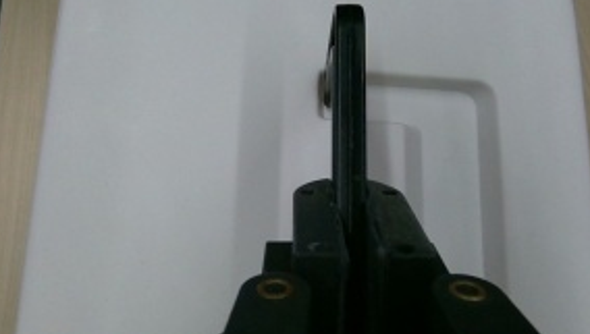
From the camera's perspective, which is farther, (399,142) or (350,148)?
(399,142)

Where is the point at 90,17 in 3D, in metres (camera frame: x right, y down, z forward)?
(-0.067, -0.049, 0.150)

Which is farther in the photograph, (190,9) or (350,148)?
(190,9)

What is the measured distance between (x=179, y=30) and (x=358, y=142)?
8.8 centimetres

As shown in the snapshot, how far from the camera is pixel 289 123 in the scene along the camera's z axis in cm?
15.4

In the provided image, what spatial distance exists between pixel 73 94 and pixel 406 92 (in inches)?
4.26

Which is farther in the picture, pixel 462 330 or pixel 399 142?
pixel 399 142

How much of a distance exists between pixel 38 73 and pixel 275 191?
0.29 m

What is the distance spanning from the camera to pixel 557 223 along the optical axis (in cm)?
14.4

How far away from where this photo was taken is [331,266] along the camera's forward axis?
0.07 m

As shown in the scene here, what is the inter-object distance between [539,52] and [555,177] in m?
0.05

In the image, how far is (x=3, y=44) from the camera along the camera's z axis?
0.35 meters

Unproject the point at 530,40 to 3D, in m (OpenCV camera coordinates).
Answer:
(0.086, -0.046, 0.164)

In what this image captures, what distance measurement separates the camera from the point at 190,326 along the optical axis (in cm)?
12.3

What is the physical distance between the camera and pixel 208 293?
128mm

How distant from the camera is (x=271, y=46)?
0.16 meters

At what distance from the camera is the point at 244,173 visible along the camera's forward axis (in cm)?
14.4

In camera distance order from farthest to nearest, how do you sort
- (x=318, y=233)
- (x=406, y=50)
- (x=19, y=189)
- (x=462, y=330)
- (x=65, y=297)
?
(x=19, y=189), (x=406, y=50), (x=65, y=297), (x=318, y=233), (x=462, y=330)

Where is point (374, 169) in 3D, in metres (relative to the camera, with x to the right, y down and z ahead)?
(0.026, 0.001, 0.146)

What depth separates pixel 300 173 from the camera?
0.15 meters

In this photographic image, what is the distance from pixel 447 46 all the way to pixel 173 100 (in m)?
0.10

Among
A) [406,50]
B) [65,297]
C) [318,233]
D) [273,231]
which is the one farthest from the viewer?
[406,50]
